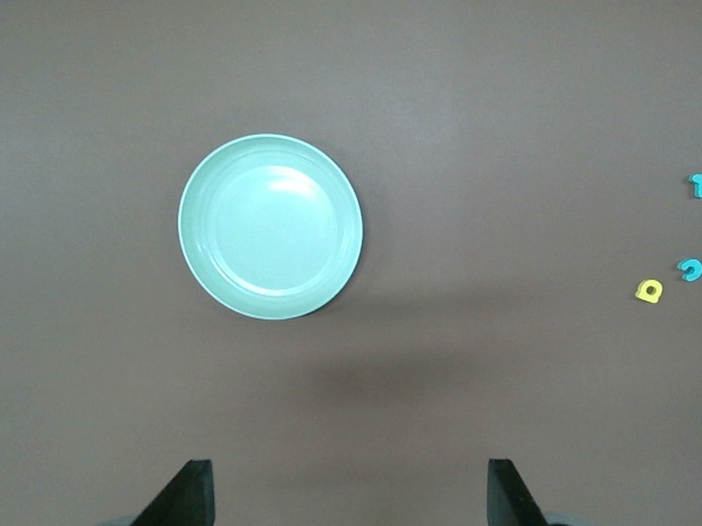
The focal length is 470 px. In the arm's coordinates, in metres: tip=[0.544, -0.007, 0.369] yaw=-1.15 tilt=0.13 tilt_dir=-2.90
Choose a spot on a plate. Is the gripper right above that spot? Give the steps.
Plate: at (269, 221)
Going straight down, the gripper lands at: (379, 276)
Gap right in the picture ≈ -0.120 m
Gap up in the picture ≈ 0.066 m
Picture right, in the arm's axes = (cos(yaw), sin(yaw)) = (cos(-1.15), sin(-1.15)) = (0.408, -0.913)
Picture up, in the arm's axes = (-sin(yaw), cos(yaw)) = (0.913, 0.408)
Move = gap right * picture right + gap up * picture up = -0.120 * (0.408, -0.913) + 0.066 * (0.913, 0.408) = (0.011, 0.136) m
New position = tip + move = (0.544, -0.007) + (0.011, 0.136) = (0.555, 0.129) m
Distance to move = sqrt(0.011^2 + 0.136^2) = 0.136 m
Lined up (within 0.02 m)? 0.136 >= 0.02, so no
